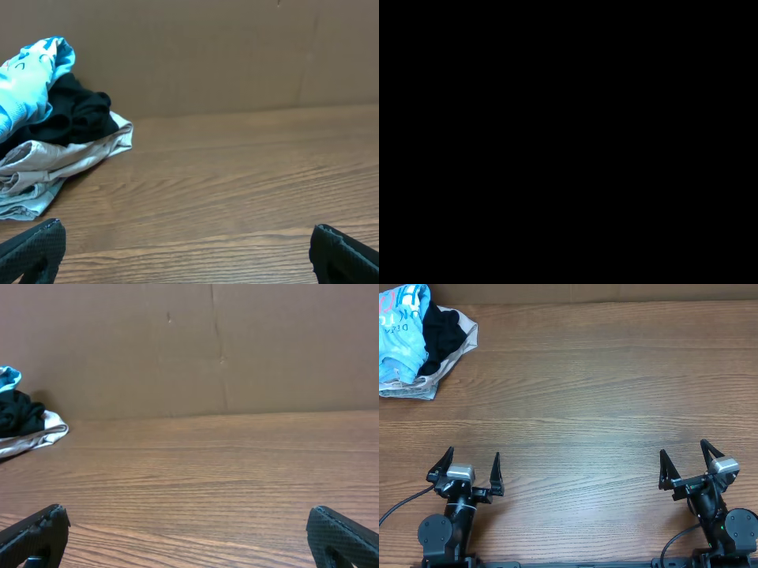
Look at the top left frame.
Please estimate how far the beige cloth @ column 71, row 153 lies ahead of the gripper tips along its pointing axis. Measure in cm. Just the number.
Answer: 23.9
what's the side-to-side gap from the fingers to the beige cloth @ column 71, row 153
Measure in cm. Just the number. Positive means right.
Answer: -16.3
